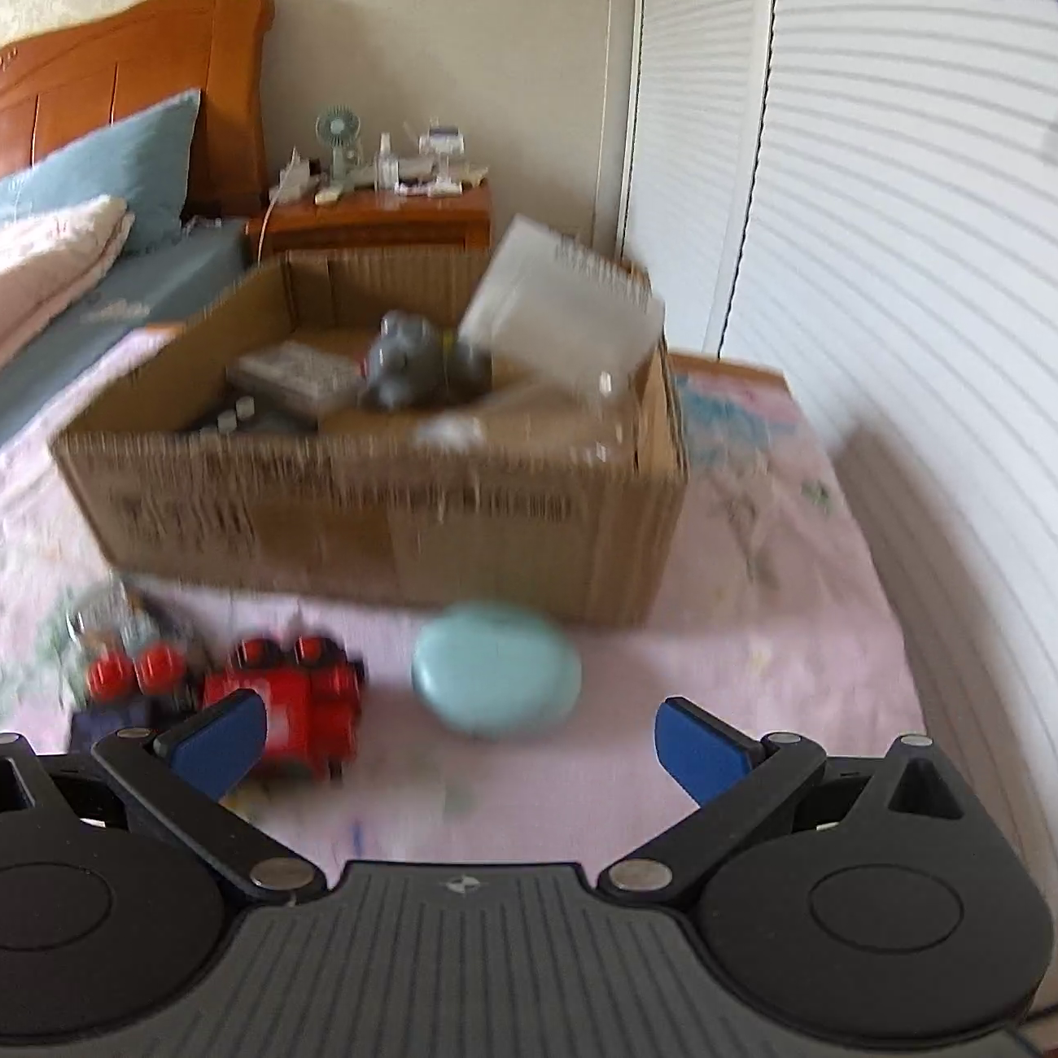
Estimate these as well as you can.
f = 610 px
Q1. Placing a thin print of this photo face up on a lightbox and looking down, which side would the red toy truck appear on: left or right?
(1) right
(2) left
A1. (2) left

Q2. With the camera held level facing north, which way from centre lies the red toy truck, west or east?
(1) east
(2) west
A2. (2) west

